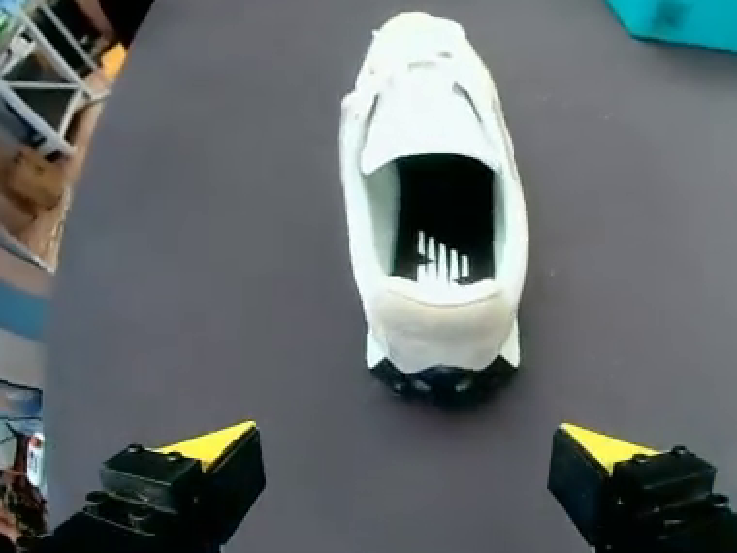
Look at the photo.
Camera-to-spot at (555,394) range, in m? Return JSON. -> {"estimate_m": 0.229}
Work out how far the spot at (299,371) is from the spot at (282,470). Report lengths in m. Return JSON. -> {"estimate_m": 0.068}
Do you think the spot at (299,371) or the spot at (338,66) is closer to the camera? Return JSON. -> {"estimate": "spot at (299,371)"}
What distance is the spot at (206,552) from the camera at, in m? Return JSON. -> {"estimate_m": 0.074}
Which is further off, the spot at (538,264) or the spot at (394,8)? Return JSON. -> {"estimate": "spot at (394,8)"}
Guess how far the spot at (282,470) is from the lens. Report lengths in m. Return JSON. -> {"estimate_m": 0.243}
